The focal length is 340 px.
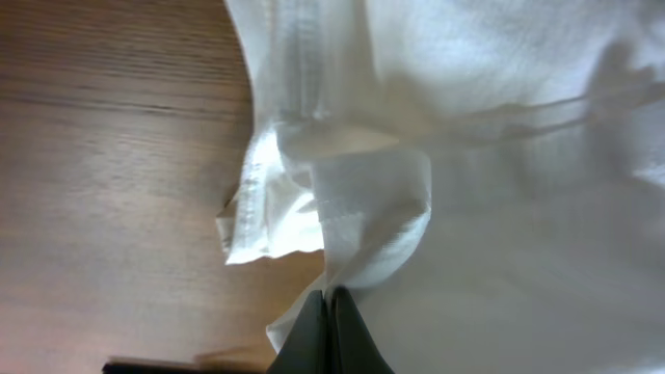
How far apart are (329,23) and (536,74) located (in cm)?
9.6

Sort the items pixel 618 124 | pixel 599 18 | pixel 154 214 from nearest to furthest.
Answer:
1. pixel 599 18
2. pixel 618 124
3. pixel 154 214

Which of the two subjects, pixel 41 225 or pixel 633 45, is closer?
pixel 633 45

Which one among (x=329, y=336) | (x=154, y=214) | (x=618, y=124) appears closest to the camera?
(x=329, y=336)

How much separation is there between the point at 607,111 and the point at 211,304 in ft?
0.98

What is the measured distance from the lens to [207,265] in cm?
25.0

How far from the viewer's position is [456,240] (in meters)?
0.18

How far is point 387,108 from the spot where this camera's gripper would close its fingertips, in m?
0.10

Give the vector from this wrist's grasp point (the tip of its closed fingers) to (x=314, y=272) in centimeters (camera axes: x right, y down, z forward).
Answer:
(-1.4, 2.9, 15.4)

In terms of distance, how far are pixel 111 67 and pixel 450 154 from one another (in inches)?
6.70

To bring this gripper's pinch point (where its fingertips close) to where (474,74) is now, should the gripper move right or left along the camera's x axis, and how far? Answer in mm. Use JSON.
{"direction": "right", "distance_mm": 64}

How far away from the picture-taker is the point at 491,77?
154 millimetres

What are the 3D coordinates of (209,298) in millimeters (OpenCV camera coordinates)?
(-104, 92, 278)

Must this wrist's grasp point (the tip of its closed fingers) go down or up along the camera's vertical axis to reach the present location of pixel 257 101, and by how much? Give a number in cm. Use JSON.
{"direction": "up", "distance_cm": 7.5}

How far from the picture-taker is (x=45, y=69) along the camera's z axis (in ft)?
0.52

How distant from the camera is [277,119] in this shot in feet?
0.54

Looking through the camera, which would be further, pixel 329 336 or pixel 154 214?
pixel 154 214

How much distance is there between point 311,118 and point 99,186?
143 millimetres

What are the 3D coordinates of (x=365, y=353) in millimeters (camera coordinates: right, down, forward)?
(5, 30, 60)

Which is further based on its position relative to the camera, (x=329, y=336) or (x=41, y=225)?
(x=41, y=225)

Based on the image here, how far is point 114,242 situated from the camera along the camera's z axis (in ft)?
0.78

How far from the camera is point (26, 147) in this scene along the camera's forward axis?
0.19m

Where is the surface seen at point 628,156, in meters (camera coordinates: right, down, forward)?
(0.151, -0.016, 0.172)

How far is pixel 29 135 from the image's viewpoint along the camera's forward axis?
184 mm

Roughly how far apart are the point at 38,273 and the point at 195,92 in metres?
0.23

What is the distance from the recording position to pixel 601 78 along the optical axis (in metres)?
0.15

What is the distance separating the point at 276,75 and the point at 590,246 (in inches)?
7.51
